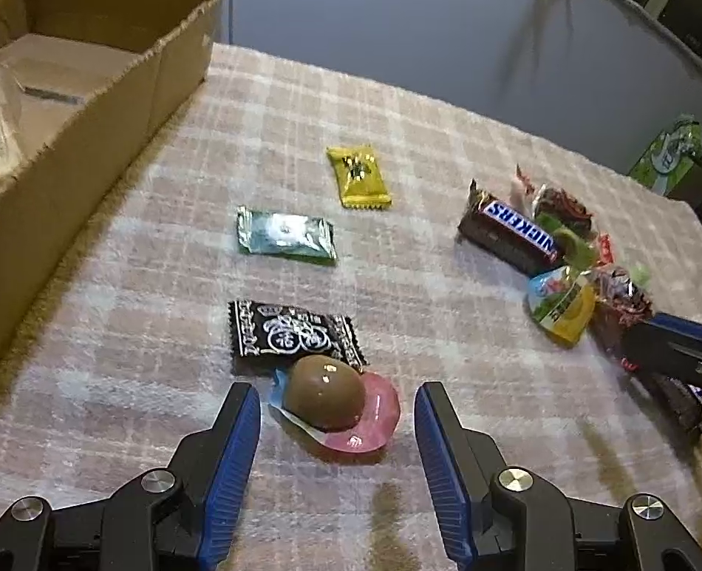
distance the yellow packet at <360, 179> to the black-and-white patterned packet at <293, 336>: 11.3 centimetres
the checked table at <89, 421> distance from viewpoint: 12.2 centimetres
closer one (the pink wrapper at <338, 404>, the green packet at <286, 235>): The pink wrapper
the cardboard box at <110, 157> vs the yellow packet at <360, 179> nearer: The cardboard box
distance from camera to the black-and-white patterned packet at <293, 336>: 15.9 centimetres
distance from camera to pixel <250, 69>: 28.9 centimetres
